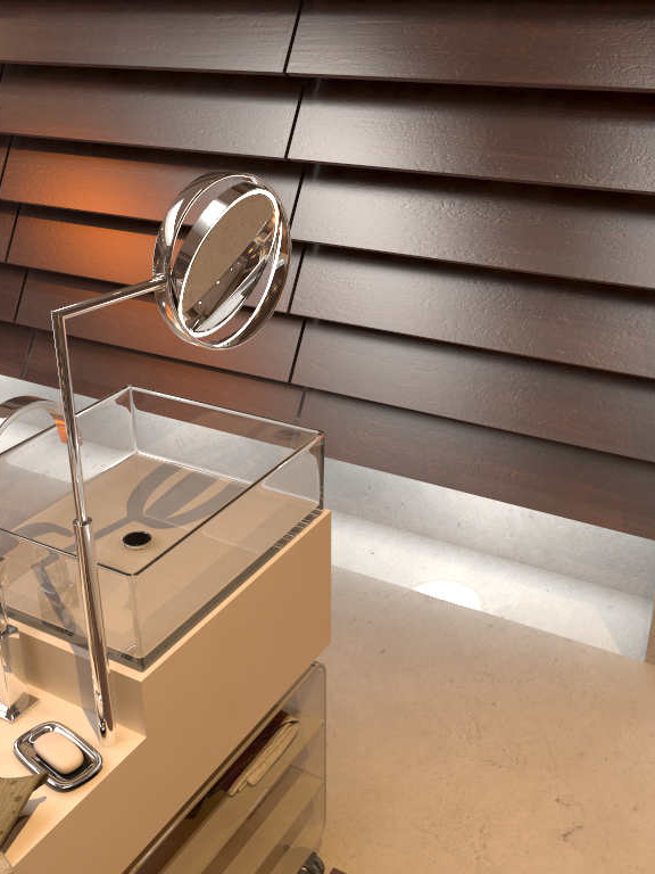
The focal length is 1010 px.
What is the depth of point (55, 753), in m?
1.084
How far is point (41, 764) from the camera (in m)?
1.089
